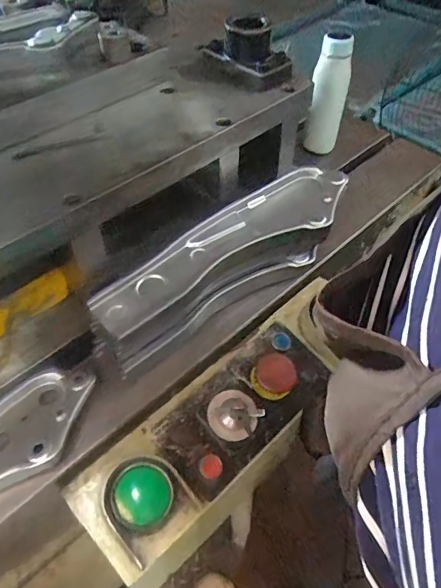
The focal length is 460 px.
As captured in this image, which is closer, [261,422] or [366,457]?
[366,457]

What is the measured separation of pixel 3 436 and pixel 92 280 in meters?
0.26

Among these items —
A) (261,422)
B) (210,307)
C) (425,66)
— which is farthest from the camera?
(425,66)

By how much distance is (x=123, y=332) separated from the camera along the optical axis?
1.861ft

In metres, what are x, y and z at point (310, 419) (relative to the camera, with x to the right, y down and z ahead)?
(0.083, 0.116, 0.424)

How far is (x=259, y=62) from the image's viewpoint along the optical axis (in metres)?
0.68

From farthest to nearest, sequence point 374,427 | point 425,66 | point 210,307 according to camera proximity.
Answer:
point 425,66, point 210,307, point 374,427

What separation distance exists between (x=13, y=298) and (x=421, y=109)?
6.879 ft

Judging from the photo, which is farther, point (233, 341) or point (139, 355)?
point (233, 341)

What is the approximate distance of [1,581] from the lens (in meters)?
0.60

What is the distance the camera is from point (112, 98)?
66.1 centimetres

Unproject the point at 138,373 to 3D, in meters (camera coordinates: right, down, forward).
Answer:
(-0.115, 0.111, 0.644)

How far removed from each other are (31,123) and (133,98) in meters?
0.16

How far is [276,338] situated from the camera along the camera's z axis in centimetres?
70.0

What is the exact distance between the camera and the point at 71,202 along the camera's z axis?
52.1cm

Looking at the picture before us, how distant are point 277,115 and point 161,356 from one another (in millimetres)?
394

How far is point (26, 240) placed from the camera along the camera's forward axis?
0.49 metres

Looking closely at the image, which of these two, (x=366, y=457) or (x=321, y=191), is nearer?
(x=366, y=457)

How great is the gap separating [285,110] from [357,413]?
0.54 meters

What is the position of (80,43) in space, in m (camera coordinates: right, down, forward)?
(-0.201, -0.358, 0.662)

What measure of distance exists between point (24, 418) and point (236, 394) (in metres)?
0.28

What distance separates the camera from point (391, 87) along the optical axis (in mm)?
2121

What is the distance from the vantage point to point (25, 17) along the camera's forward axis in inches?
27.15
